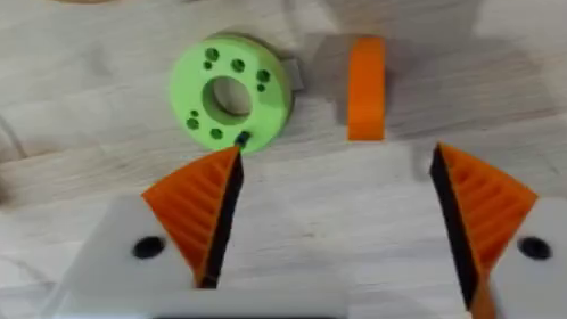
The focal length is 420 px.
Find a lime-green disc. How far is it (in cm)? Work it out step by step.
Position in the image: (228, 56)
Endpoints: (170, 88), (291, 97)
Apparent size = √((291 - 170)² + (97 - 88)²) = 121 px
True size ≈ 9.0 cm
Depth = focal length · true size / apparent size = 420 · 9.0 / 121 = 31.2 cm
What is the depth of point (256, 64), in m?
0.287
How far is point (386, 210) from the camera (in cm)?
34.8
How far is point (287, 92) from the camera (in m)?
0.299
